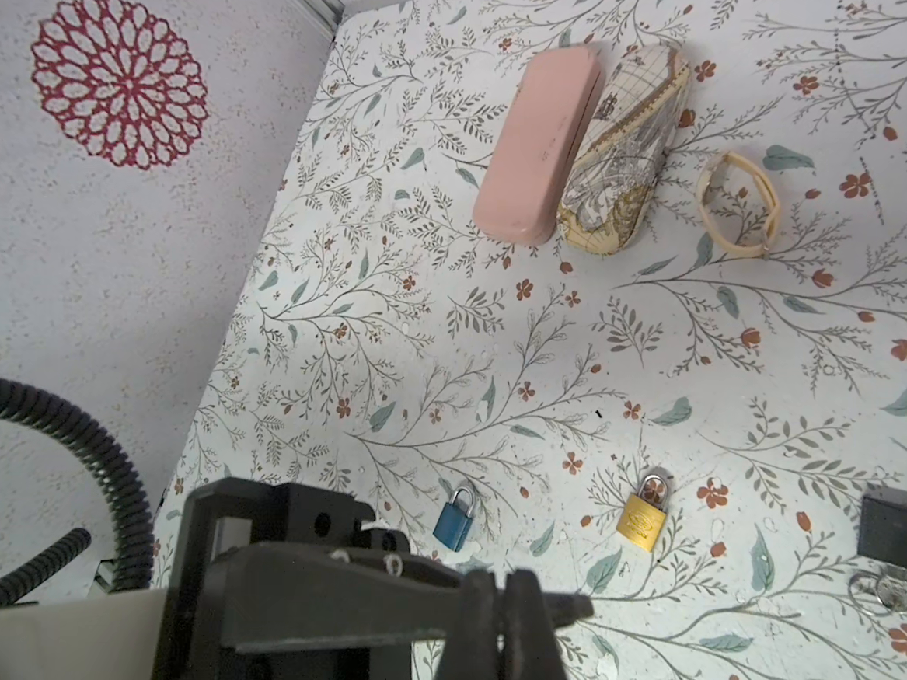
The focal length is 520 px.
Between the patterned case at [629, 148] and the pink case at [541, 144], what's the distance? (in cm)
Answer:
7.9 centimeters
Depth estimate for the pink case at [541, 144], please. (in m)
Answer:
0.427 meters
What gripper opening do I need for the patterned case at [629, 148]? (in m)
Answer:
0.061 meters
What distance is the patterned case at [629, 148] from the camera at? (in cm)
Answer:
37.9 centimeters
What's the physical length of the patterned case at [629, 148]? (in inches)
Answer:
6.5 inches
